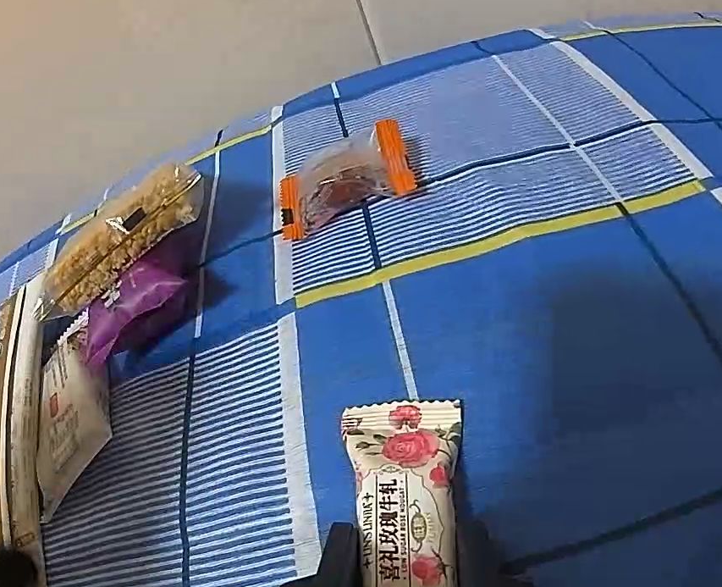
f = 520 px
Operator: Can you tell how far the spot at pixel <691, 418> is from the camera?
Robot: About 4.6 inches.
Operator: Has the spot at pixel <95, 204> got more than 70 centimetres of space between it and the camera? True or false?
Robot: False
